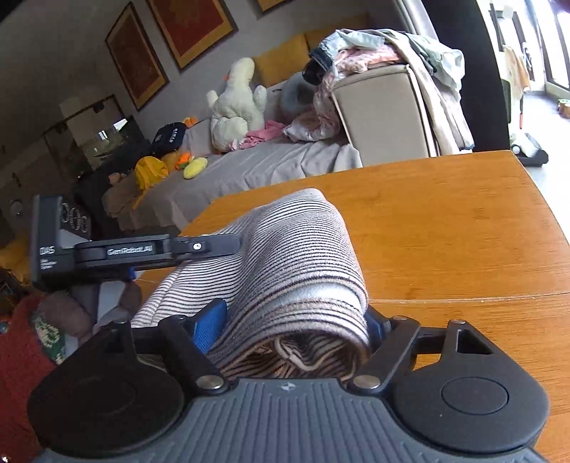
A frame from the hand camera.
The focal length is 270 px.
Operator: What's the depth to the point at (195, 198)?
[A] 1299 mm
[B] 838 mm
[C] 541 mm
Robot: A
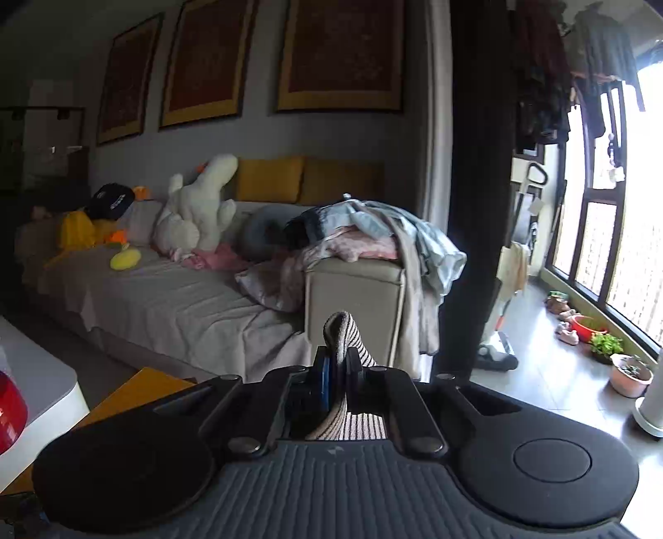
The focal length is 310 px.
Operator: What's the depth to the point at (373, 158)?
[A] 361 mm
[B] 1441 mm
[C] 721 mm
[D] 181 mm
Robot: B
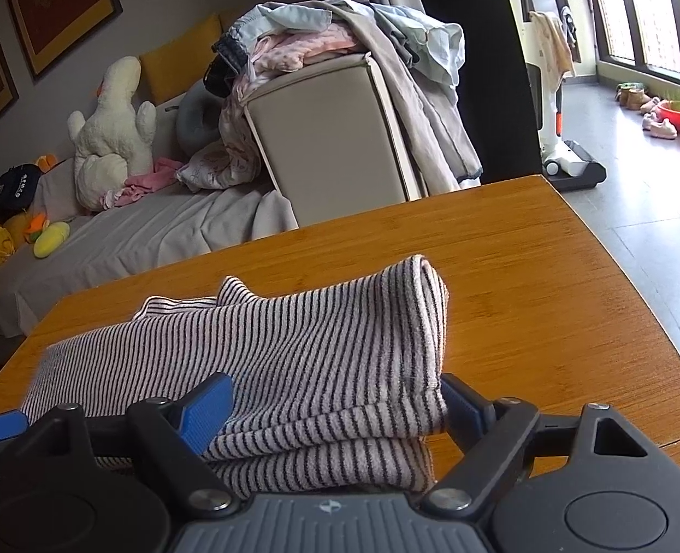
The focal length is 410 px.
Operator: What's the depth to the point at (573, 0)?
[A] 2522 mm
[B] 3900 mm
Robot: A
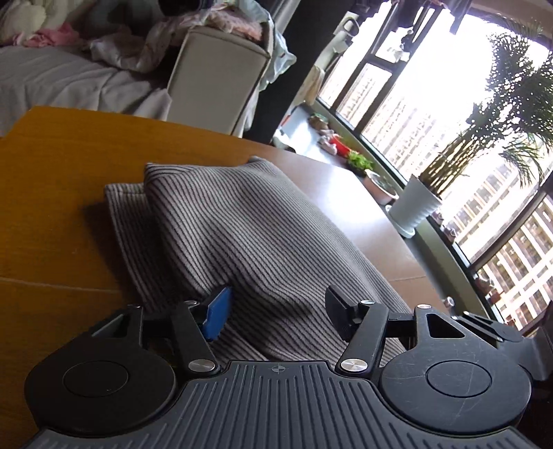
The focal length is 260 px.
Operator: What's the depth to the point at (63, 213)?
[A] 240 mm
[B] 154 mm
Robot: B
